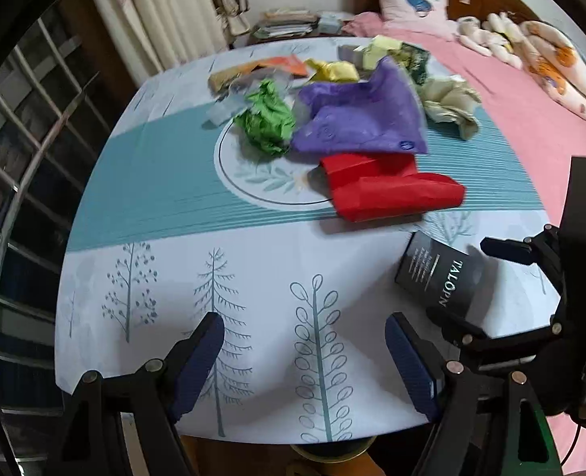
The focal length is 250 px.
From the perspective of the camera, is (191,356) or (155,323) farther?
(155,323)

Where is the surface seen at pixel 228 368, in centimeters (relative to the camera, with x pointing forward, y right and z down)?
(16.8, -5.0, 10.0)

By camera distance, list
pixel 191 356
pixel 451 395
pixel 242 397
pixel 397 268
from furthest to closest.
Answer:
pixel 397 268, pixel 242 397, pixel 191 356, pixel 451 395

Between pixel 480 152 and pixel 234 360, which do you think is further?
pixel 480 152

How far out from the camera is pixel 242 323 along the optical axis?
0.18 m

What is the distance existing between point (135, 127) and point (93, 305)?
29.6 centimetres

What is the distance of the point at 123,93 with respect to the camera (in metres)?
0.57

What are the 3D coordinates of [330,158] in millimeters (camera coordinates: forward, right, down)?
(208, 33, -70)

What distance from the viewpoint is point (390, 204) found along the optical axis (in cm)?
16.6

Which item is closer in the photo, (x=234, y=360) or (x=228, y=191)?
(x=234, y=360)

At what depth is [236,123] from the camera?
0.856 ft

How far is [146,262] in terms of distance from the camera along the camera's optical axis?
0.22 meters

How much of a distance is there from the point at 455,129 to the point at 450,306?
23.5 cm

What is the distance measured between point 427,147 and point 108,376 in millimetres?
364

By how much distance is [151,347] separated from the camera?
0.18 meters

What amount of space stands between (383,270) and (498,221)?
0.15m

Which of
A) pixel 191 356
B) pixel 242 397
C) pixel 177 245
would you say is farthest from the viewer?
pixel 177 245

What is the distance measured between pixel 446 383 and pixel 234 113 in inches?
13.39

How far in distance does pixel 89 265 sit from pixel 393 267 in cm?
33.3

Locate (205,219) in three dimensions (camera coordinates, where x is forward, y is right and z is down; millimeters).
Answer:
(228, -84, -19)

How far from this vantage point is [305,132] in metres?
0.22

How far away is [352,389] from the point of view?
0.15 meters

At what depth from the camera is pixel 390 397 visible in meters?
0.14
